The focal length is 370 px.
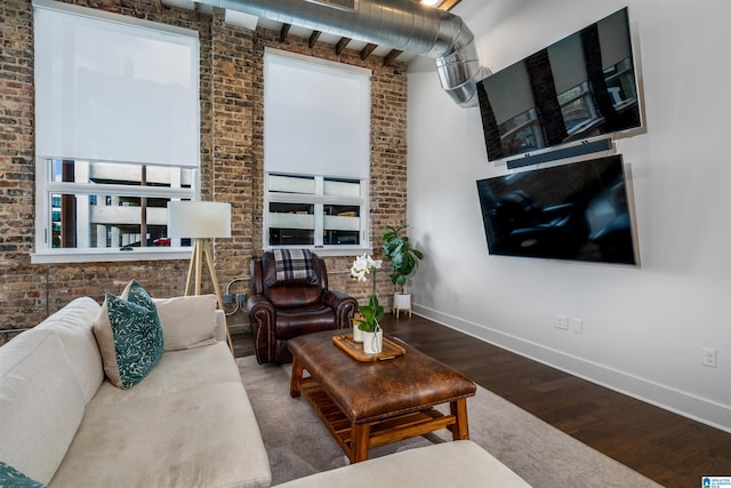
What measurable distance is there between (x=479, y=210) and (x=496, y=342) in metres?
1.44

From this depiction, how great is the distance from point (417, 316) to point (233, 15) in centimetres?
424

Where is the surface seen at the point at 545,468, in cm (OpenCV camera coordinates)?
(92, 115, 187)

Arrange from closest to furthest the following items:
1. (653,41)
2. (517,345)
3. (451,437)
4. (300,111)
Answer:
(451,437) → (653,41) → (517,345) → (300,111)

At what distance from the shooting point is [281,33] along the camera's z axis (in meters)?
4.55

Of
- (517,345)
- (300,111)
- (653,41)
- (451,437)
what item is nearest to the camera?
(451,437)

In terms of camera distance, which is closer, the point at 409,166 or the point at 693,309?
the point at 693,309

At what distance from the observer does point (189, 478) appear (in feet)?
3.75

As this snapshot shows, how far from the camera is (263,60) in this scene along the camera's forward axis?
14.8 feet

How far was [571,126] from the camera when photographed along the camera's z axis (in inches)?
114

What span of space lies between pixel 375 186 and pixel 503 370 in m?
3.02

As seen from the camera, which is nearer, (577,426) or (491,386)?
(577,426)

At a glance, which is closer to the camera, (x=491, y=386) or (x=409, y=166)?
(x=491, y=386)

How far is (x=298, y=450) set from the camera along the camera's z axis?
200cm

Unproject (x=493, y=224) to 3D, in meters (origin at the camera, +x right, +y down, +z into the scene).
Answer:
(1.32, -0.20, 3.75)

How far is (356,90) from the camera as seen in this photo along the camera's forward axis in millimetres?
5125

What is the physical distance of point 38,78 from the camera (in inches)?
142

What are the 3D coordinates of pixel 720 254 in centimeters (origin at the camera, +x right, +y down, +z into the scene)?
(219, 6, 226)

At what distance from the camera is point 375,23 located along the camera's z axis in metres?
3.30

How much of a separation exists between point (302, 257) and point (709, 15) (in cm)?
364

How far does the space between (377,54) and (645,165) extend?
374 cm

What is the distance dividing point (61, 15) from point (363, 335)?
4420 mm

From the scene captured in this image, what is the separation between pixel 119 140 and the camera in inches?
152
